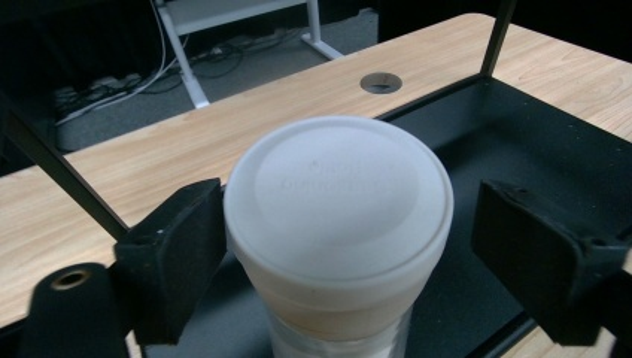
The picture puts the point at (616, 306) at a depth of 0.060 m.
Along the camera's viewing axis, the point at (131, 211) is 0.277 m out.
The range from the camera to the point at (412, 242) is 0.069 m.
